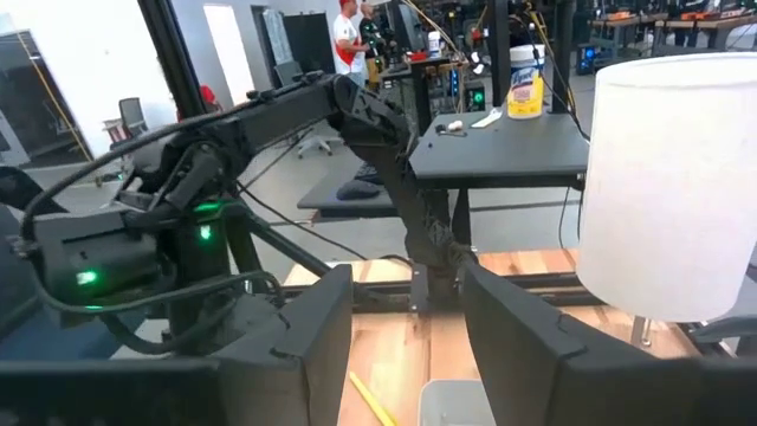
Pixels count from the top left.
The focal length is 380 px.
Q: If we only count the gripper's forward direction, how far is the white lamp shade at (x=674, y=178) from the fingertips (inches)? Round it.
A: 9 in in the pointing direction.
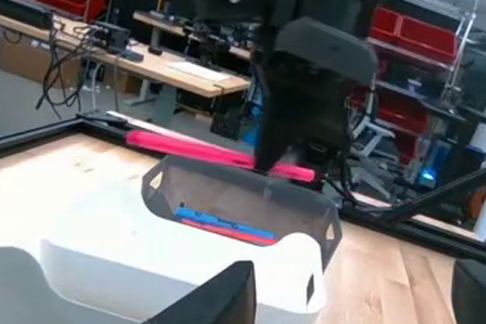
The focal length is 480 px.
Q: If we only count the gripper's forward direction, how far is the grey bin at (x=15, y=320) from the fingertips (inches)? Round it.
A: 5 in in the pointing direction.
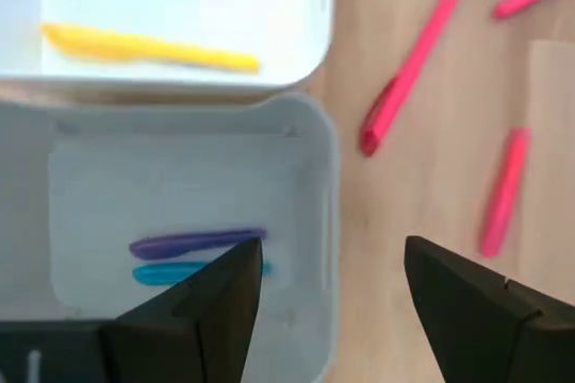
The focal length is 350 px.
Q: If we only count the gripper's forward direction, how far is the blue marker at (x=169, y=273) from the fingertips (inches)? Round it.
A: 4 in in the pointing direction.
